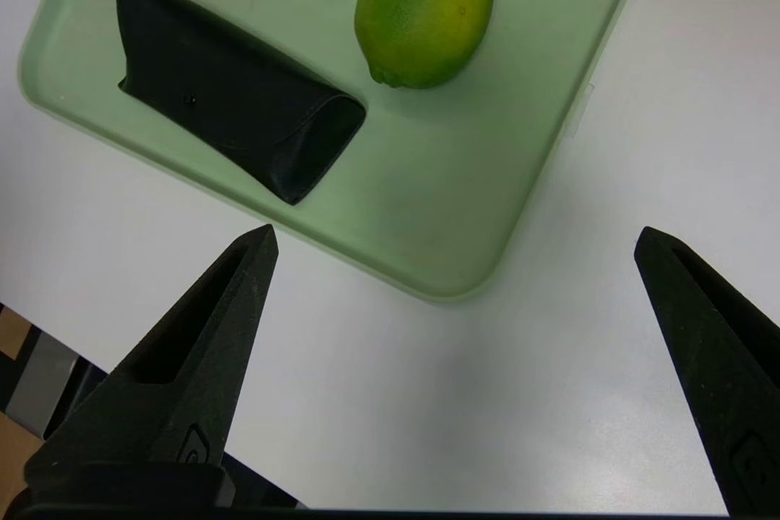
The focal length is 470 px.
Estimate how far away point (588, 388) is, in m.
0.239
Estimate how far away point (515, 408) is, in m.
0.247
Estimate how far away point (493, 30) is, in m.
0.264
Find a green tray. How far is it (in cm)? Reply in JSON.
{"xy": [414, 204], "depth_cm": 26.8}
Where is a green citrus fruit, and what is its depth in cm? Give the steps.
Pixel: (421, 35)
Endpoints: (360, 44), (479, 44)
Apparent span = 479 − 360 = 119 px
Real span ≈ 5.9 cm
Distance from the camera = focal length × real span ÷ apparent span = 470 × 5.9 ÷ 119 = 23.3 cm
